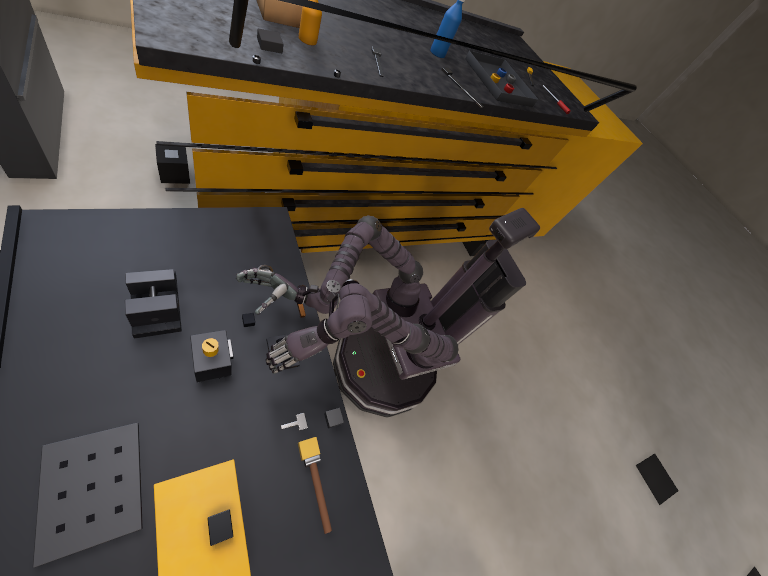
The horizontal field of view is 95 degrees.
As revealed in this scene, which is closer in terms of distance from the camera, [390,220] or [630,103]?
[390,220]

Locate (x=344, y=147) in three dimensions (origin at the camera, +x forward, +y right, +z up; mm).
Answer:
(1667, -186, 663)

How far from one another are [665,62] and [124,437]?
27.701ft

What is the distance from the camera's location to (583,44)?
16.559ft

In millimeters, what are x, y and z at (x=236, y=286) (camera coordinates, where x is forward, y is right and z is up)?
(1300, -542, 6)

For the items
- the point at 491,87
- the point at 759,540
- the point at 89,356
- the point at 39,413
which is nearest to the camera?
the point at 39,413

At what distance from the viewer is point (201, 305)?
1.218 meters

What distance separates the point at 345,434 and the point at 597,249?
12.669 ft

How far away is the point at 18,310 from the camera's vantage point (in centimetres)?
102.7

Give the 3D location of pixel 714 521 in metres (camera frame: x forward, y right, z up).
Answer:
(2.520, 2.355, -1.664)

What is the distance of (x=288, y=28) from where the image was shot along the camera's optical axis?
1.454 metres

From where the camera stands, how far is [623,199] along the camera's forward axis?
4.882 meters

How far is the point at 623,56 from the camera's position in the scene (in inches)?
216.20

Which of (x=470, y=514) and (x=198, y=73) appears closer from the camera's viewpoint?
(x=198, y=73)

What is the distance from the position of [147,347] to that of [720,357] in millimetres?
4940

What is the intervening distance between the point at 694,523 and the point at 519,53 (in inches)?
134.96

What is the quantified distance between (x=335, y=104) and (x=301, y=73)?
0.815 feet

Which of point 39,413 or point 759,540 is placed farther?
point 759,540

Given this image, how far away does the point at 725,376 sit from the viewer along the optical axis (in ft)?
11.469

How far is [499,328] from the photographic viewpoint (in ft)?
9.193

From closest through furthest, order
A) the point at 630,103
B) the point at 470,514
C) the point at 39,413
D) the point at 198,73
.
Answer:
the point at 39,413, the point at 198,73, the point at 470,514, the point at 630,103

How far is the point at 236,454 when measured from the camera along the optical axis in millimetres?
1022

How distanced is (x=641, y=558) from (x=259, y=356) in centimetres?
266.3
